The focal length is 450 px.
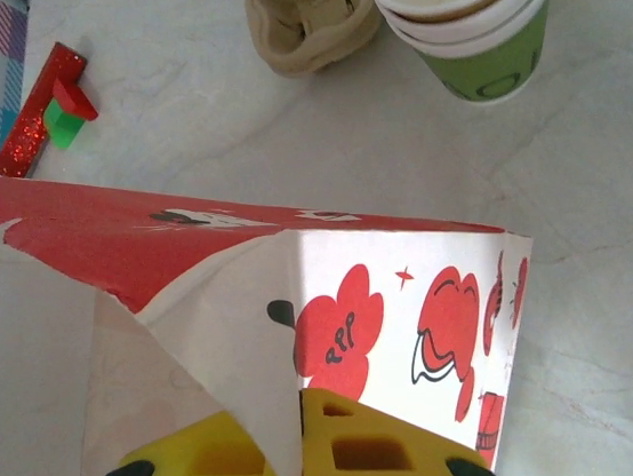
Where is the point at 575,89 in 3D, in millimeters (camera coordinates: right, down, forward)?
(170, -98, 304)

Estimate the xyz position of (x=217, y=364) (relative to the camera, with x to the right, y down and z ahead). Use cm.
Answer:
(-1.4, 1.8, 6.3)

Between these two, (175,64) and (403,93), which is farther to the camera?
(175,64)

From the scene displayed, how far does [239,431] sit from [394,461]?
0.025 m

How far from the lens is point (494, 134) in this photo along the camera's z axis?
1.063 ft

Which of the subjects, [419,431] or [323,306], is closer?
[419,431]

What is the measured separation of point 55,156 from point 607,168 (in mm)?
601

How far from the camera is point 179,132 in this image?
469 mm

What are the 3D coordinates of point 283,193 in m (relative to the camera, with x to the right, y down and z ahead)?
(-0.029, -0.039, 0.399)

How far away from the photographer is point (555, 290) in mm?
294

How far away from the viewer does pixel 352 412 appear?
0.077 metres

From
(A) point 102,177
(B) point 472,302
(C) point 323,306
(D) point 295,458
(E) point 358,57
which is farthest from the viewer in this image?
(A) point 102,177

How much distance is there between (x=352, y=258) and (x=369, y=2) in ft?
0.895

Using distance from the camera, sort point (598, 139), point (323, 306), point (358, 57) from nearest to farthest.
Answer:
point (323, 306), point (598, 139), point (358, 57)

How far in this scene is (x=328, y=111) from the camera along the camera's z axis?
38.9 centimetres

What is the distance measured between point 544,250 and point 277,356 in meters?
0.278

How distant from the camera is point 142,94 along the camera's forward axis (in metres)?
0.506

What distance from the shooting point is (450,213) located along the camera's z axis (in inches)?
13.01

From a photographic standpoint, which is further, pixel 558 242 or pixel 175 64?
pixel 175 64

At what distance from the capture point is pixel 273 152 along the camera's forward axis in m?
0.410

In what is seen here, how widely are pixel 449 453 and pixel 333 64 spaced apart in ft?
1.230

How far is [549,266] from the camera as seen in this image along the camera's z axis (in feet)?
0.977
